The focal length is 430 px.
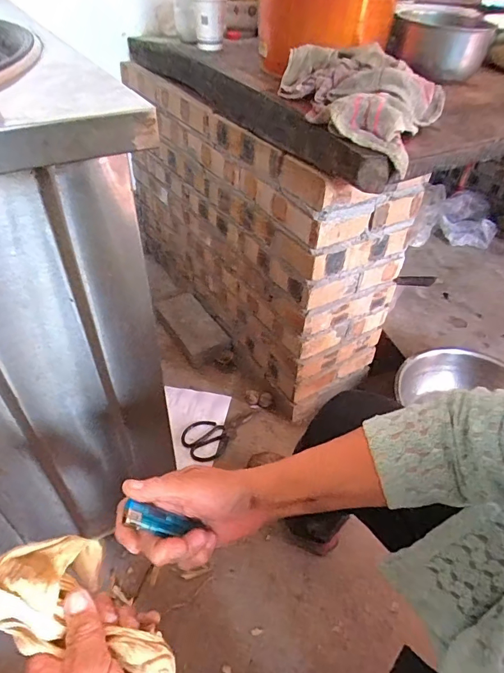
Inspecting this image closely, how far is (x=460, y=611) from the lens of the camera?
1.348ft

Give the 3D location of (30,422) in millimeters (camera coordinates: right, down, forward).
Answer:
(-243, 94, 468)

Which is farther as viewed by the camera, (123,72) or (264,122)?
(123,72)

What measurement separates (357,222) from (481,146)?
198 mm

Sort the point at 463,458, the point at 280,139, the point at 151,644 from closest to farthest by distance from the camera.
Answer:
the point at 151,644, the point at 463,458, the point at 280,139

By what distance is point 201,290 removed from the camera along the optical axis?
1154 mm

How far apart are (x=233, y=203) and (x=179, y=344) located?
405 millimetres

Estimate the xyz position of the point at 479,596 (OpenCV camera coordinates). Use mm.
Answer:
(215, 246, 404)

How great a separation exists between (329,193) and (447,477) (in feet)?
1.373

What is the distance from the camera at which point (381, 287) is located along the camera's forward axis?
843 mm

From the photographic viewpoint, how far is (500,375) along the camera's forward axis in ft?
3.395

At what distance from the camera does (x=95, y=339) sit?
44.1cm

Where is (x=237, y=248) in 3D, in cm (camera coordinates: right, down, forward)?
(-3.0, -18.6, 90.0)

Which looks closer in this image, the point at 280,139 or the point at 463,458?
the point at 463,458

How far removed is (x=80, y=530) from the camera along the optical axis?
2.047 ft

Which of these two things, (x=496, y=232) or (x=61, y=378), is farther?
(x=496, y=232)

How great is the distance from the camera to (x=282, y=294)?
2.680 ft

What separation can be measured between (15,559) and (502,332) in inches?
50.63

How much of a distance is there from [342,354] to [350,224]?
1.041ft

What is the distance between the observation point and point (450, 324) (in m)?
1.229

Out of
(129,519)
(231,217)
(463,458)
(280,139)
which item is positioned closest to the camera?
(129,519)

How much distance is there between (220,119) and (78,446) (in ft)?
2.009

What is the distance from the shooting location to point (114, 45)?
3.617 ft
